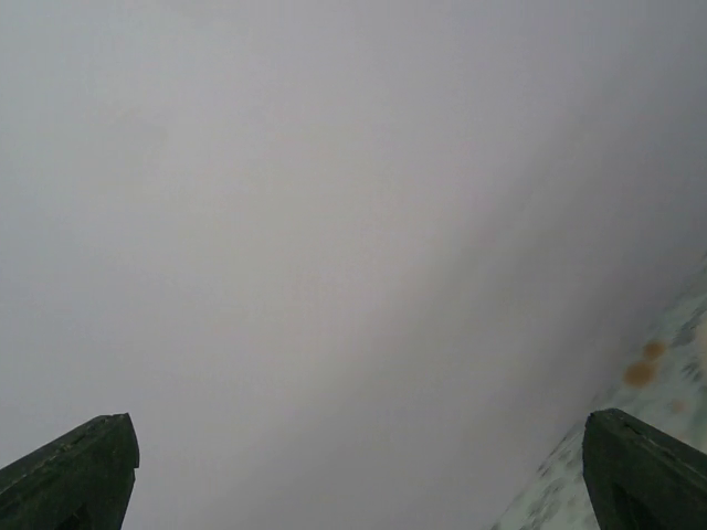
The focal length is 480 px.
Q1. Taking 100 cm as the threshold, is the back wall near column 263, row 221 beyond it from the camera?
A1. no

Q2. Range to pixel column 515, row 392 in cm?
A2. approximately 63.4 cm

Q3. How far from the back wall near column 263, row 221 is pixel column 408, row 56 in cm?
A3. approximately 23.0 cm

Q4. Which is closer to the camera if you compare pixel column 375, row 374 and pixel column 43, row 142?
A4. pixel column 43, row 142

Q5. please estimate depth for pixel column 584, row 110
Answer in cm.
A5. approximately 57.6 cm

Q6. Find the distance between pixel column 408, row 56 and the camera. Answer in cm.
A6. approximately 50.1 cm

Q7. I want to know how far pixel column 700, row 316 is from the camera. Answer in cm.
A7. approximately 62.7 cm

Q8. Between pixel column 515, row 392 and pixel column 43, row 142, how far is it in cm?
A8. approximately 60.4 cm

